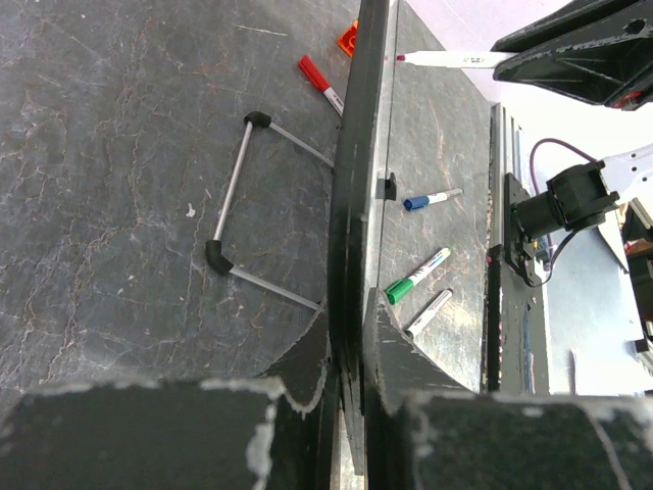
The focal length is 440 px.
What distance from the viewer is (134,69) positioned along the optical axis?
327 millimetres

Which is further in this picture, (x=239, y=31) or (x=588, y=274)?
(x=588, y=274)

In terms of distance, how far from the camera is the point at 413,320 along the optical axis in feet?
1.418

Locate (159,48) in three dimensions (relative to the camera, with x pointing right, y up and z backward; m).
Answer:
(-0.128, 0.151, -0.349)

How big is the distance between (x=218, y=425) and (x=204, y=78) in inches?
14.85

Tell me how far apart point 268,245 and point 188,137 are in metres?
0.100

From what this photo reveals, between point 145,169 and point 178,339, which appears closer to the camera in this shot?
point 178,339

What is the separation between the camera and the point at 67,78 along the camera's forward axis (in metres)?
0.292

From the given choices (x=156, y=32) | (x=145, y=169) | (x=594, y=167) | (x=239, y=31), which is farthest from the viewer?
(x=594, y=167)

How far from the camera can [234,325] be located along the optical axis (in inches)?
12.01

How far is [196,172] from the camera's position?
0.330 m

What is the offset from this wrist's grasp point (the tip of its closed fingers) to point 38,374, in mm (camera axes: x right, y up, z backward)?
(-150, -45, -77)

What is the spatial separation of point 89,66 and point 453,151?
0.482m

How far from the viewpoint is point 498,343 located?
517 millimetres

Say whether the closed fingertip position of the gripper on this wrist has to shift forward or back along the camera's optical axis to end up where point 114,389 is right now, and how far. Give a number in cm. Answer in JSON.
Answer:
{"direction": "back", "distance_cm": 11.1}

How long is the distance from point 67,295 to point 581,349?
0.723 meters

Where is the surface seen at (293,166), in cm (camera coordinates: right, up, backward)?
(-2.9, 7.0, -39.9)

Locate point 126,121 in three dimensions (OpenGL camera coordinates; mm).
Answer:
(-135, 83, -308)

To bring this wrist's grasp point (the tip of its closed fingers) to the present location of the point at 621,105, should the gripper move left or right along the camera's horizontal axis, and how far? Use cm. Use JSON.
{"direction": "right", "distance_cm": 18.9}

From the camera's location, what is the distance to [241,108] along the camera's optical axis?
0.382 meters

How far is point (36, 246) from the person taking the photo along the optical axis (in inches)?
9.70

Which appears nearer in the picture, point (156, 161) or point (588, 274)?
point (156, 161)

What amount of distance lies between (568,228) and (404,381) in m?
0.633

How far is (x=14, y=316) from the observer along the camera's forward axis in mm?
229

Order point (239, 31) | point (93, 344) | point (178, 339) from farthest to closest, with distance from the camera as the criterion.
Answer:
1. point (239, 31)
2. point (178, 339)
3. point (93, 344)

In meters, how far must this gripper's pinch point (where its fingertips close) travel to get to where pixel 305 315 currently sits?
0.203

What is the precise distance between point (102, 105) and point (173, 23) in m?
0.114
